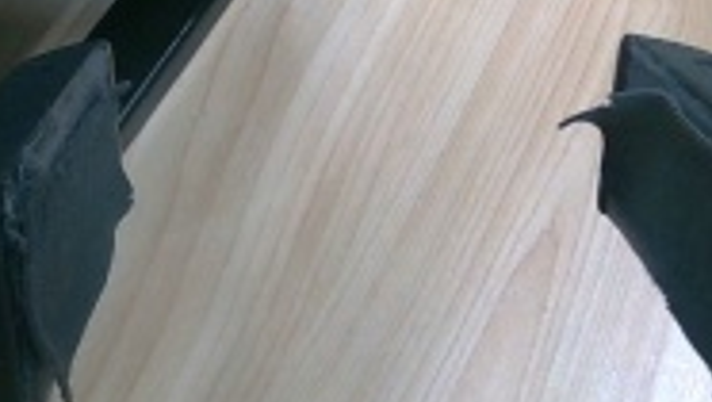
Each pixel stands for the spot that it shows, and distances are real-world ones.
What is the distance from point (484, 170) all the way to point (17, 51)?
15.6 cm

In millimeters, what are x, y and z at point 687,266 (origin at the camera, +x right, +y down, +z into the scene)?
(35, 7, 92)

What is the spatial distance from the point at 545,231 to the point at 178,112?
11.8 centimetres

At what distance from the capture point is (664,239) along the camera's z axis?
96 mm

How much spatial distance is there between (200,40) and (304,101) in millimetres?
41

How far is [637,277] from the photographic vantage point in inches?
9.68

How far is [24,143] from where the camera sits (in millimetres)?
79

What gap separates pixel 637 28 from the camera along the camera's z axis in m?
0.285

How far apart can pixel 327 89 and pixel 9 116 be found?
7.31 inches

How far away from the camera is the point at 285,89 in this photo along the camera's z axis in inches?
10.41

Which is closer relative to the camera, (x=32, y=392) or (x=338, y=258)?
(x=32, y=392)

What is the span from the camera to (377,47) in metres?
0.274

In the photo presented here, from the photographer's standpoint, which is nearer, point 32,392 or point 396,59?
point 32,392

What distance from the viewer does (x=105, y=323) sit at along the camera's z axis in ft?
0.746

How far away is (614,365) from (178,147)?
139mm

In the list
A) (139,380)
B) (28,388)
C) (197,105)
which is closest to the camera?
(28,388)

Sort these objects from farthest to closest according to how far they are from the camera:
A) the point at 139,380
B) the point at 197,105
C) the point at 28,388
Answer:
the point at 197,105 → the point at 139,380 → the point at 28,388

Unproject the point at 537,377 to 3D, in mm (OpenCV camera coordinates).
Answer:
(48, 46, 231)

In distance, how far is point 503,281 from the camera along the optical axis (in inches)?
9.53

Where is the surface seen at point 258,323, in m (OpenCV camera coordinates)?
(-0.027, 0.033, 0.231)

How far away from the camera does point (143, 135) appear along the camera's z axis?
25.4 centimetres

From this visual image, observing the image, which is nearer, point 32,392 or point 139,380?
point 32,392

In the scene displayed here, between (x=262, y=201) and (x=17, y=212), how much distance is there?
17.3 cm
